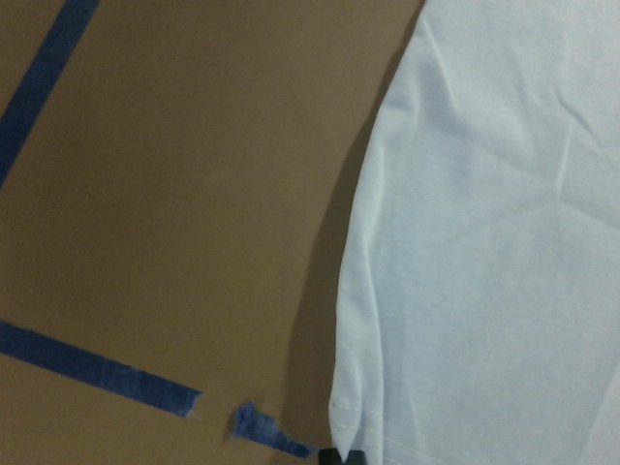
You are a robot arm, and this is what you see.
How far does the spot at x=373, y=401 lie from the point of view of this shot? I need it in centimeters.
About 17.2 cm.
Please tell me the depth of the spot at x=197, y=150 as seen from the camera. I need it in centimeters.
About 16.4 cm.
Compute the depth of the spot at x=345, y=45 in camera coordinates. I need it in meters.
About 0.176 m.
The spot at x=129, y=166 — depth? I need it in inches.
About 6.3 in.
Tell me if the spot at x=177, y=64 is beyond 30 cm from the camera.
No.
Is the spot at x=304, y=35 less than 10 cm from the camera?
No.
